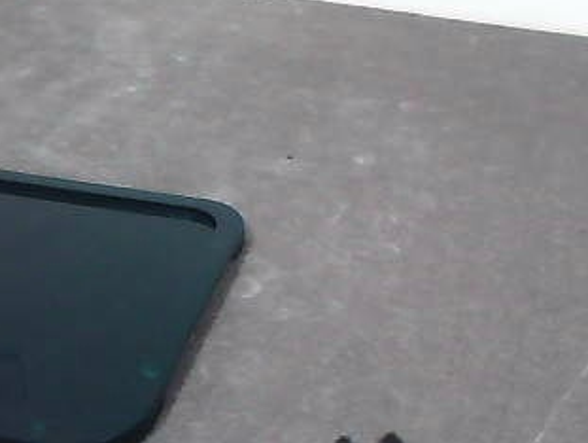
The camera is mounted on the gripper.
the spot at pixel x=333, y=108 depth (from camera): 52.5 centimetres
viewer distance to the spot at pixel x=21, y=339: 31.8 centimetres
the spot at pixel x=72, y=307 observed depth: 33.6 centimetres
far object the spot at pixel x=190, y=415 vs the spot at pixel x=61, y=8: the spot at pixel x=61, y=8
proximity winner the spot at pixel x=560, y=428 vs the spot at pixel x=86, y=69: the spot at pixel x=560, y=428
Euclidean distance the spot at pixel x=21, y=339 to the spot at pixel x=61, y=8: 38.7 centimetres
